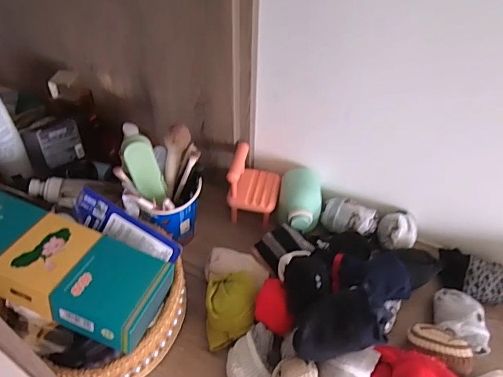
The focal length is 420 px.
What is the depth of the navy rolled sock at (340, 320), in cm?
46.6
